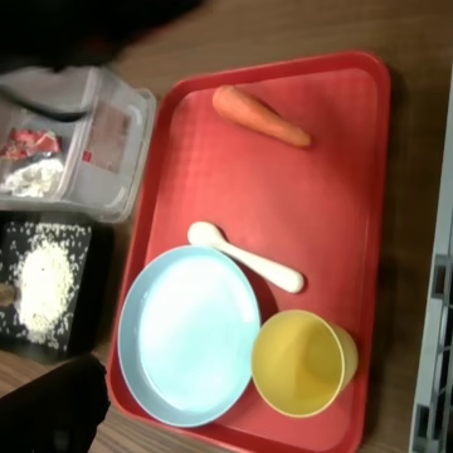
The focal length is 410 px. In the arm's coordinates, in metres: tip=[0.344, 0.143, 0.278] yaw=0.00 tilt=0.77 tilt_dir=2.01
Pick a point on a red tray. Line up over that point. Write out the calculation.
Red tray: at (291, 199)
Going straight down, the gripper lands at: (418, 344)
Gap right in the picture ≈ -0.120 m
Gap up in the picture ≈ 0.146 m
Picture right, in the arm's axes = (cos(yaw), sin(yaw)) = (cos(0.00), sin(0.00)) = (1.000, 0.000)
Picture up, in the arm's axes = (-sin(yaw), cos(yaw)) = (0.000, 1.000)
Move = gap right × picture right + gap up × picture up = -0.120 × (1.000, 0.000) + 0.146 × (0.000, 1.000) = (-0.120, 0.146) m
New position = tip + move = (0.344, 0.143) + (-0.120, 0.146) = (0.224, 0.289) m
Length of the move = √((-0.120)² + 0.146²) = 0.189 m
Lined up before the move (within 0.02 m)? 0.189 ≥ 0.02, so no
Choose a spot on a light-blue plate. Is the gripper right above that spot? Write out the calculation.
Light-blue plate: at (188, 331)
Going straight down, the gripper lands at: (418, 344)
Gap right in the picture ≈ -0.244 m
Gap up in the picture ≈ 0.010 m
Picture right, in the arm's axes = (cos(yaw), sin(yaw)) = (cos(0.00), sin(0.00)) = (1.000, 0.000)
Picture up, in the arm's axes = (-sin(yaw), cos(yaw)) = (0.000, 1.000)
Move = gap right × picture right + gap up × picture up = -0.244 × (1.000, 0.000) + 0.010 × (0.000, 1.000) = (-0.244, 0.010) m
New position = tip + move = (0.344, 0.143) + (-0.244, 0.010) = (0.100, 0.153) m
Length of the move = √((-0.244)² + 0.010²) = 0.244 m
Lined up (within 0.02 m)? 0.244 ≥ 0.02, so no
